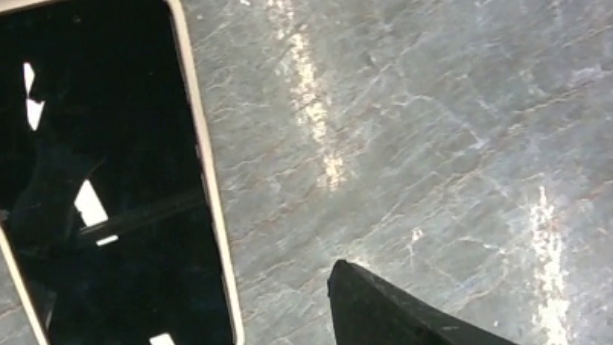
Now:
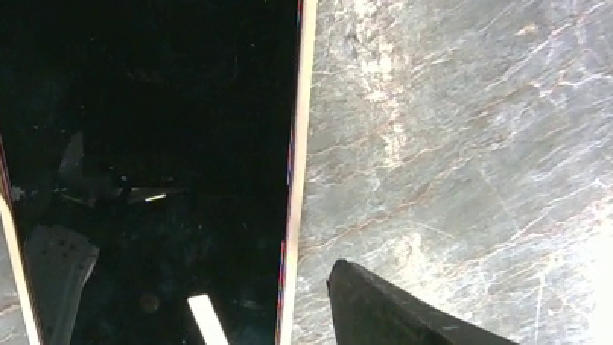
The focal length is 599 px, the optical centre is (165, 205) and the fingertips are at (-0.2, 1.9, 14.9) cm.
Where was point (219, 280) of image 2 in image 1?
[169, 253]
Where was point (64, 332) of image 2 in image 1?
[56, 320]
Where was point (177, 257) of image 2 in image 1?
[133, 241]
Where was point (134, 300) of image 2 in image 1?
[109, 282]
